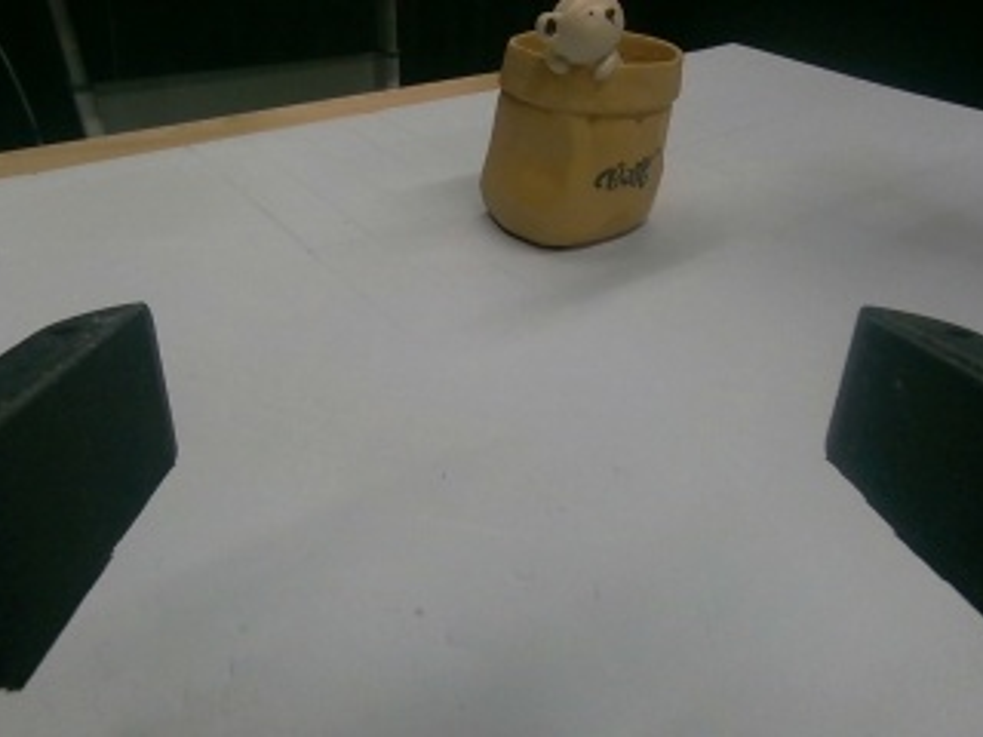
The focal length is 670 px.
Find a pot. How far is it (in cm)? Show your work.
Position in the image: (585, 139)
Endpoints: (497, 108), (666, 140)
Size in pixels = sqrt((666 - 497)^2 + (140 - 108)^2) = 172 px
Real size ≈ 7.5 cm
Distance from the camera = focal length * real size / size in pixels = 670 * 7.5 / 172 = 29.2 cm
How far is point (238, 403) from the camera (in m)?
0.209
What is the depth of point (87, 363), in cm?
6.6
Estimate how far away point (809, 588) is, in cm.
16.5
